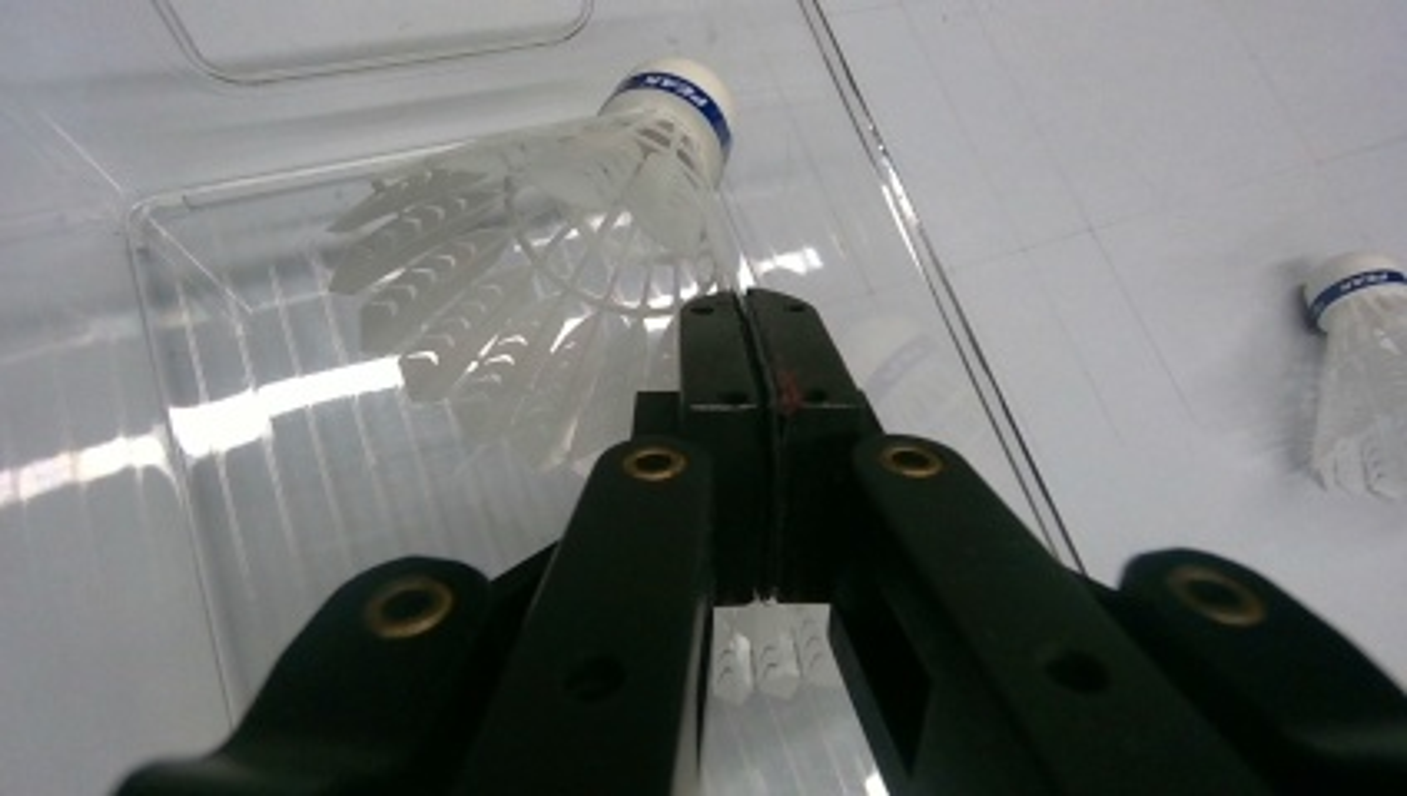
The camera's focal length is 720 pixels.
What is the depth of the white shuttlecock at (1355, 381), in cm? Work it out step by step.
Real size ≈ 8.1 cm
Edges: (1355, 253), (1355, 492)
Size in pixels = 492 - 253 = 239 px
Distance from the camera = focal length · real size / size in pixels = 720 · 8.1 / 239 = 24.4 cm
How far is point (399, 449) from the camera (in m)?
0.177
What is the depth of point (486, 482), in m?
0.179
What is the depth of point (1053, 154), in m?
0.254
